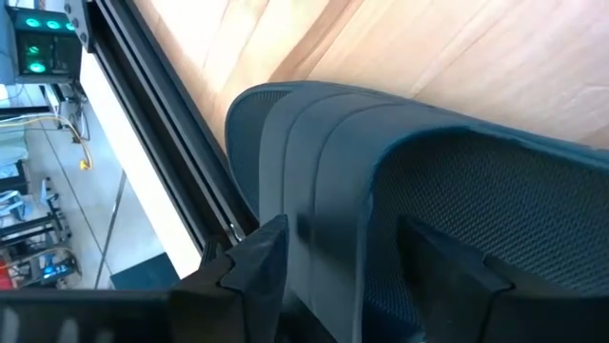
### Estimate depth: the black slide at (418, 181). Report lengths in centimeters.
11.6 cm

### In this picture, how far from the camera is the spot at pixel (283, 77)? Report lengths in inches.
7.0 in

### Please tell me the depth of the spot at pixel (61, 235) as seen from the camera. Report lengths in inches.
126.8 in

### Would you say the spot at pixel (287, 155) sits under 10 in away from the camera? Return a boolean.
true

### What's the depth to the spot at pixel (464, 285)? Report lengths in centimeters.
6.9 cm

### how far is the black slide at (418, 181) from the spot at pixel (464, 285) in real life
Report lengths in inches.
2.1 in

